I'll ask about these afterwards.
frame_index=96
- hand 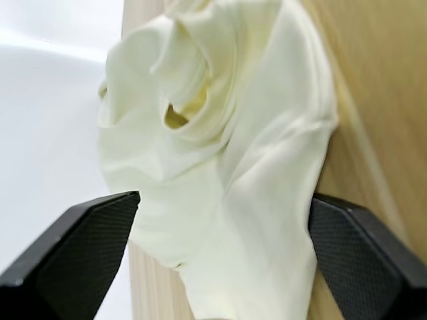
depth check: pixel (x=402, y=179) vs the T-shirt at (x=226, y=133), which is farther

The T-shirt at (x=226, y=133).

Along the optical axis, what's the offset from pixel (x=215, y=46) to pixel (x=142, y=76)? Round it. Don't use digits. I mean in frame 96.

Five centimetres.

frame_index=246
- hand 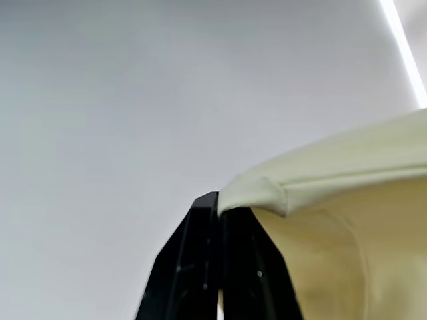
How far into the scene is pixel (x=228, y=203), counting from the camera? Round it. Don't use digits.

Eight centimetres.

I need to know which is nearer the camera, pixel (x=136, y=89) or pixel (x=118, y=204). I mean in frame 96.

Pixel (x=118, y=204).

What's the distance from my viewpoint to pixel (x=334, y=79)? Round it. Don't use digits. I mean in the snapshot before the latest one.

Nine centimetres.

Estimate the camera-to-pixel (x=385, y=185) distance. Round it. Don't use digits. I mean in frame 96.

Eight centimetres.

